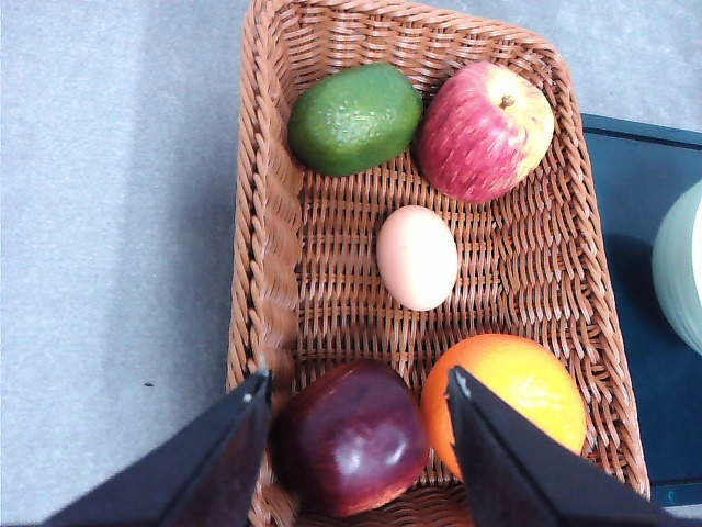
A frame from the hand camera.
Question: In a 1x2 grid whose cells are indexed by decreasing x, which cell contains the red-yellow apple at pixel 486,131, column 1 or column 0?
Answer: Column 0.

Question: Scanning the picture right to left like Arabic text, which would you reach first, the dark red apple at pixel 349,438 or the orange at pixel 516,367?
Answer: The orange.

